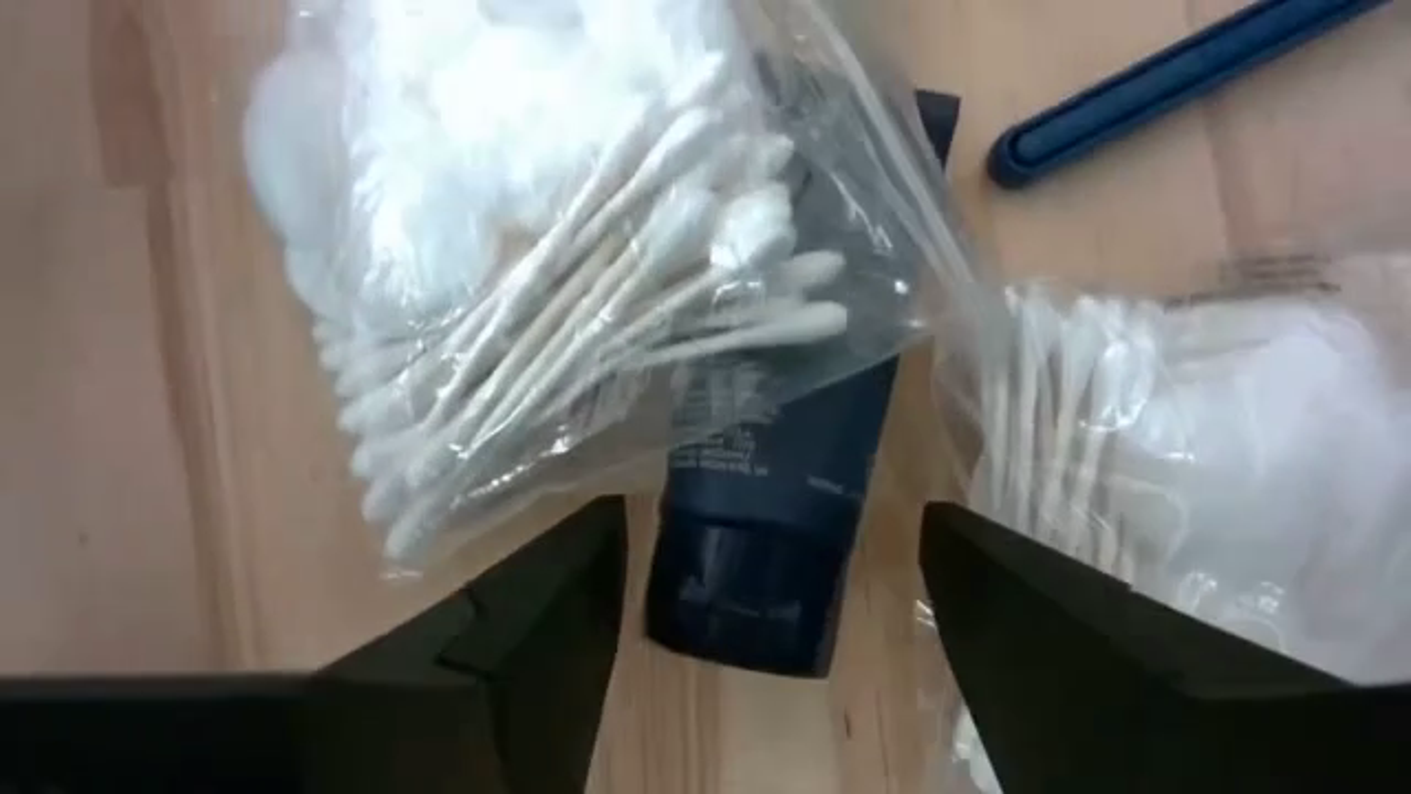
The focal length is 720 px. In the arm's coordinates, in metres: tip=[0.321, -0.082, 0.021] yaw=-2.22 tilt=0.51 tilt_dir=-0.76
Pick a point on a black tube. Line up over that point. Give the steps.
Black tube: pixel (761, 521)
Going straight down, the gripper lands at: (777, 527)
Offset right in the picture ≈ -0.005 m
Offset up in the picture ≈ 0.001 m
Picture right, in the arm's axes = (cos(yaw), sin(yaw)) = (cos(-2.22), sin(-2.22)) = (-0.605, -0.797)
Picture up, in the arm's axes = (-sin(yaw), cos(yaw)) = (0.797, -0.605)
Move = offset right * picture right + offset up * picture up = -0.005 * (-0.605, -0.797) + 0.001 * (0.797, -0.605) = (0.004, 0.003) m
Target = tip + move = (0.321, -0.082) + (0.004, 0.003) = (0.325, -0.079) m
Length of the move = sqrt(0.004^2 + 0.003^2) = 0.005 m
Lined up to begin with (within 0.02 m)? 0.005 < 0.02, so yes
